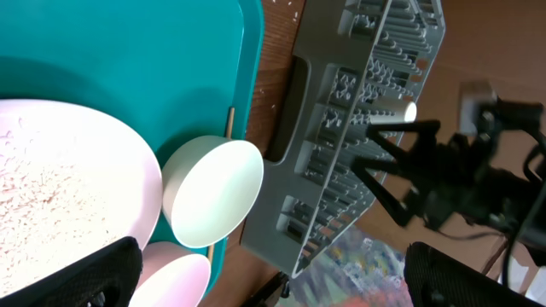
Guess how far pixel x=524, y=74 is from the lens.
Depth: 68.5 cm.
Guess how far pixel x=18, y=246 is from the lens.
Depth: 18.4 cm.
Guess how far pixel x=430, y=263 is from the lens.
Depth: 8.1 cm.
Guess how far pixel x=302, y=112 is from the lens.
Depth: 37.4 cm.
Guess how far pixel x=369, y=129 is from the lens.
Depth: 34.3 cm.
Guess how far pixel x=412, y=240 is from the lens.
Depth: 89.8 cm.
